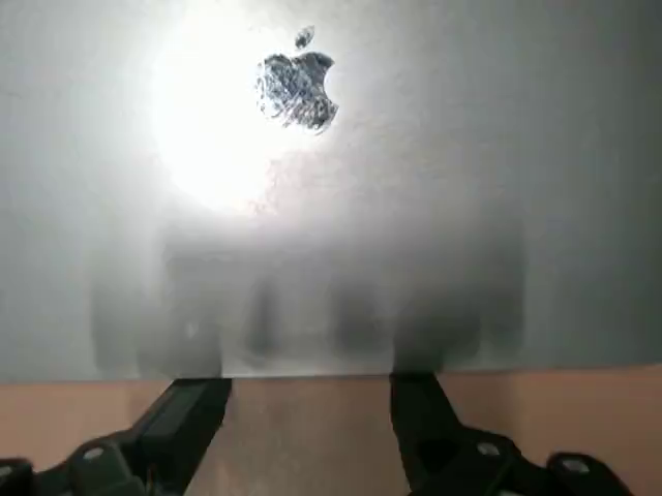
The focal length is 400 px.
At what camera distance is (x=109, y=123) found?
125mm

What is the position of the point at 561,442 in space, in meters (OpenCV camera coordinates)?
(0.082, 0.069, 0.144)

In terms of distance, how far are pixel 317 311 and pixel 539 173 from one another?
0.083 metres

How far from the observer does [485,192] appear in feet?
0.413

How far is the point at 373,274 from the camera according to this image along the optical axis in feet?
0.428

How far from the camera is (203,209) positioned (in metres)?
0.129

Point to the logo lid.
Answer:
[299,76]

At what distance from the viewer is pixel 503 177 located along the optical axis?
125mm

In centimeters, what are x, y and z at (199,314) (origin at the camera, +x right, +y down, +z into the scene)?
(-4.5, 2.1, 13.4)

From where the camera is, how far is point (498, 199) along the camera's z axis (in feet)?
0.414

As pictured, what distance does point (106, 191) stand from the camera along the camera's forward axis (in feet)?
0.423

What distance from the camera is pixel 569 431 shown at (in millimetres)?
143

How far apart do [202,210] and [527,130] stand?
4.13 inches

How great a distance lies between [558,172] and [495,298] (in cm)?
4.4

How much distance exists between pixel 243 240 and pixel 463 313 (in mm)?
76
